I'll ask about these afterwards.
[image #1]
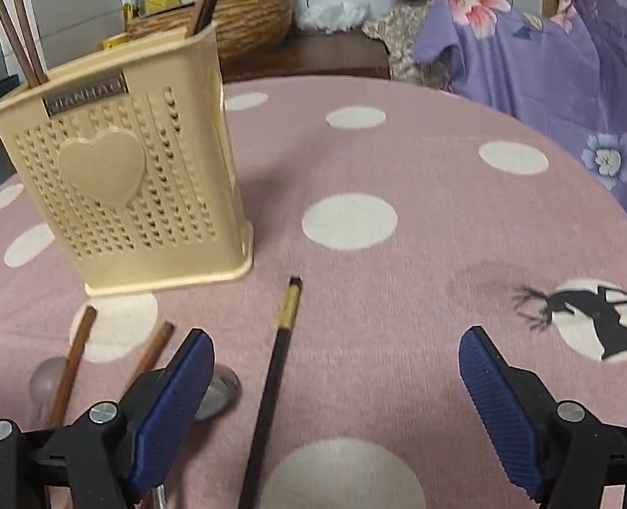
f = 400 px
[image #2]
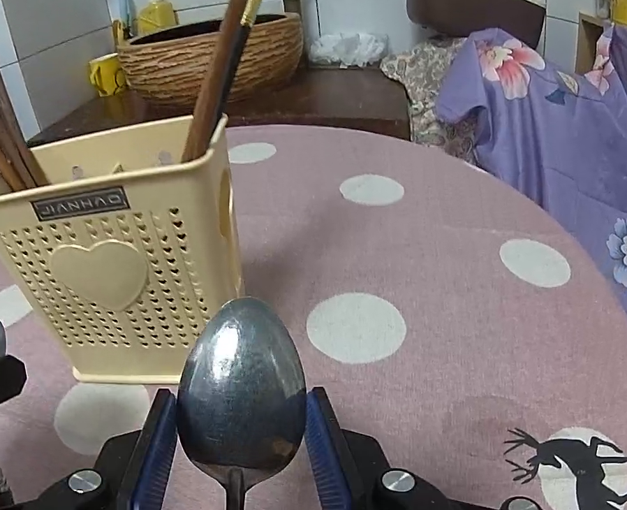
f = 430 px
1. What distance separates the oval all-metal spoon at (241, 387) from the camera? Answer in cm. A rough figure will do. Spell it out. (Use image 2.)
Eleven centimetres
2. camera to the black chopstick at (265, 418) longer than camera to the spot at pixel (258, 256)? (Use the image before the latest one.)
No
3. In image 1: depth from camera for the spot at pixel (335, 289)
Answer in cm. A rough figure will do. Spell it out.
Twenty-four centimetres
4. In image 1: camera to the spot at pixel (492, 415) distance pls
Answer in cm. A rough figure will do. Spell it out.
Eight centimetres
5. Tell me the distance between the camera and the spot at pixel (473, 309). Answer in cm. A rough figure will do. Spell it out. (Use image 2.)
Thirty-one centimetres
